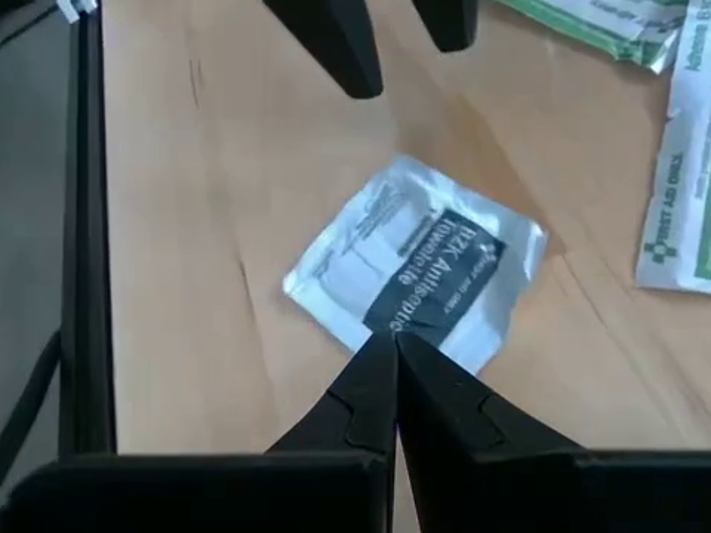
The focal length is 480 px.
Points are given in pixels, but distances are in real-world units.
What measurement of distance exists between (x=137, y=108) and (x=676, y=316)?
20.3cm

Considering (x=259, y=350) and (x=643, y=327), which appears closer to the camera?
(x=643, y=327)

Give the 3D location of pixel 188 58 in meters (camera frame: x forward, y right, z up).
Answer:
(0.201, -0.070, 0.088)

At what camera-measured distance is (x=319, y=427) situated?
0.063m

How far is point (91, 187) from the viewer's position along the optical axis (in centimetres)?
19.1

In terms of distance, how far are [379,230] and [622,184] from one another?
2.29 inches

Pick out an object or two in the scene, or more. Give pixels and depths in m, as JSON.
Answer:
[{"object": "white square antiseptic towelette packet", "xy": [422, 264], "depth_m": 0.116}]

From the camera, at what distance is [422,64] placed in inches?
5.88

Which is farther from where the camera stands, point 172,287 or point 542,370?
point 172,287

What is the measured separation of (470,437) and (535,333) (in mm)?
51

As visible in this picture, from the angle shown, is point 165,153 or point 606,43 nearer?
point 606,43

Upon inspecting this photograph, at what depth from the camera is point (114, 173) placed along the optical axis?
18.7 centimetres

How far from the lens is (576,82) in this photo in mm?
126

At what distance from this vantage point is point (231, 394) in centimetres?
12.7

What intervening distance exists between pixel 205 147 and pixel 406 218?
0.089m

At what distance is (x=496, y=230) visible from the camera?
115mm

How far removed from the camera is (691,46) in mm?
116

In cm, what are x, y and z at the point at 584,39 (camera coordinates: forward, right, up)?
(12.9, 6.2, 6.2)
